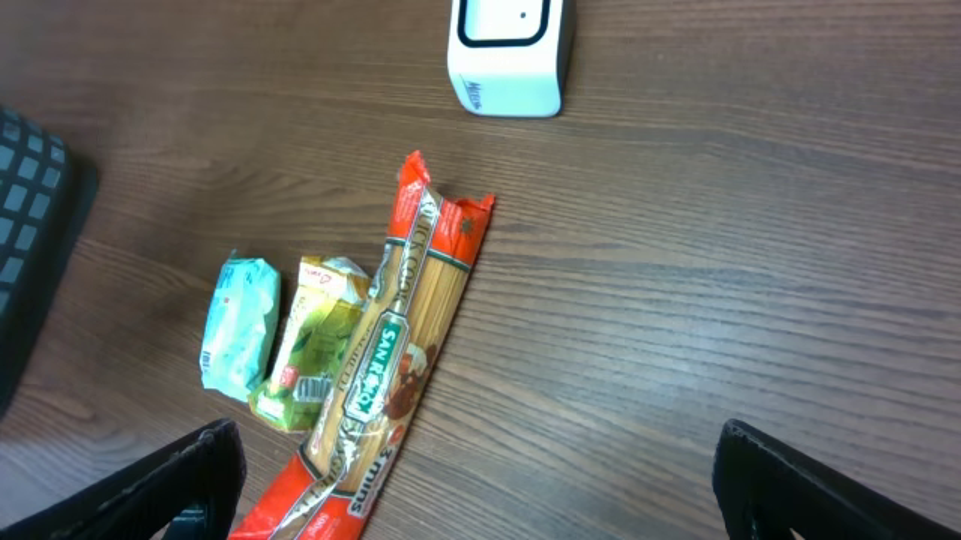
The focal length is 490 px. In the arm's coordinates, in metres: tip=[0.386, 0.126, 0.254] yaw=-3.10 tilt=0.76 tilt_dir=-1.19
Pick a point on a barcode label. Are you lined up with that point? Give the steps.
Barcode label: at (311, 389)
Spot straight below the gripper: (592, 420)
Error right in the picture: about -0.207 m
Error up in the picture: about 0.022 m
Picture right, in the arm's axes = (cos(yaw), sin(yaw)) = (cos(-3.10), sin(-3.10)) = (-0.999, -0.042)
Picture up, in the arm's axes = (-sin(yaw), cos(yaw)) = (0.042, -0.999)
Move = error right * picture right + error up * picture up = -0.207 * (-0.999, -0.042) + 0.022 * (0.042, -0.999) = (0.208, -0.013) m
Target = tip + move = (0.386, 0.126) + (0.208, -0.013) = (0.594, 0.113) m
Distance to move = sqrt(0.208^2 + (-0.013)^2) = 0.208 m
Lined up (within 0.02 m)? 0.208 >= 0.02, so no
